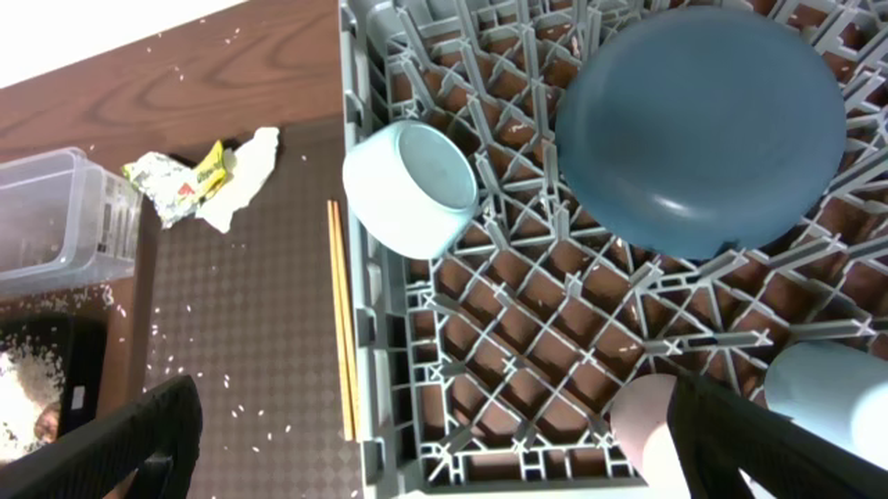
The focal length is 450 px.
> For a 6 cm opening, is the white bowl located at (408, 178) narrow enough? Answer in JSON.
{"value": false}
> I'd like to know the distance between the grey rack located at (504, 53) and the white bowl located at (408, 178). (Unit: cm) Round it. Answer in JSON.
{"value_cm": 20}
